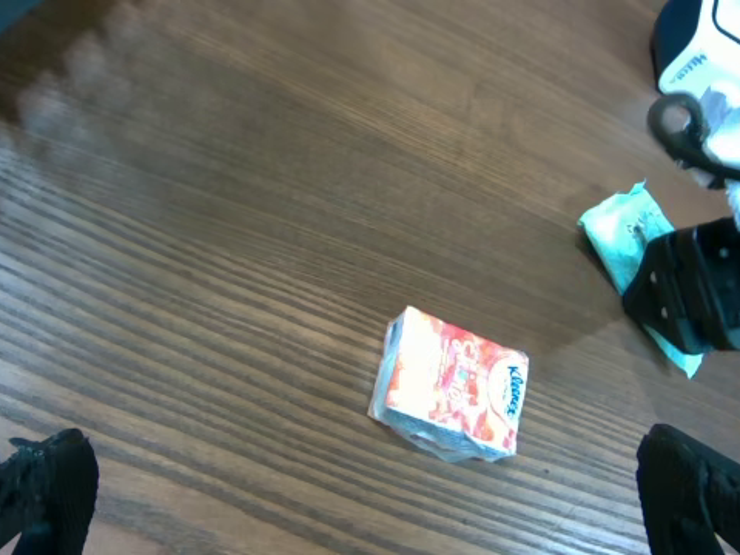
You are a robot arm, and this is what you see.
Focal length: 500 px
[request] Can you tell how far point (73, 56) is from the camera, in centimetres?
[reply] 27.0 cm
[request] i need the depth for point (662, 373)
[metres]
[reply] 0.335 m
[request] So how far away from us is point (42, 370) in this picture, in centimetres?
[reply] 20.6 cm
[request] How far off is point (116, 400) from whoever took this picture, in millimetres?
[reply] 211 mm
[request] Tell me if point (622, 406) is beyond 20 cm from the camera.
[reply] yes
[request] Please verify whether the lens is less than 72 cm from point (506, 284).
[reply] yes
